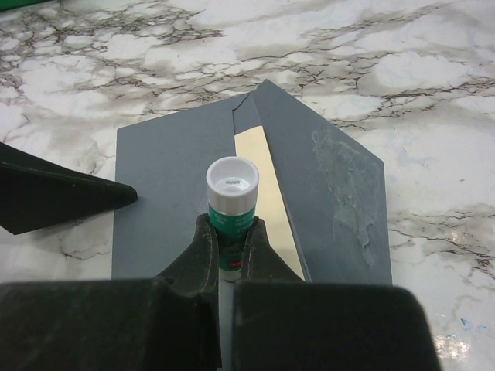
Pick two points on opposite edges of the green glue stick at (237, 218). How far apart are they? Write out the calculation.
True span ≈ 1.8 cm
Endpoints: (209, 218), (254, 218)
Apparent span = 254 - 209 = 45 px
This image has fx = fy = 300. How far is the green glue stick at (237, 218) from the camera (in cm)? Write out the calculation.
Distance from the camera = focal length · true span / apparent span = 300 · 1.8 / 45 = 12.0 cm
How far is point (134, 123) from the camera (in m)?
0.243
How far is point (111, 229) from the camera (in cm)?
19.3
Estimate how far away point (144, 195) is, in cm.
20.3
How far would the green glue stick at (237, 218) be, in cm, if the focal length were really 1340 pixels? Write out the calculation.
Distance from the camera = focal length · true span / apparent span = 1340 · 1.8 / 45 = 53.6 cm
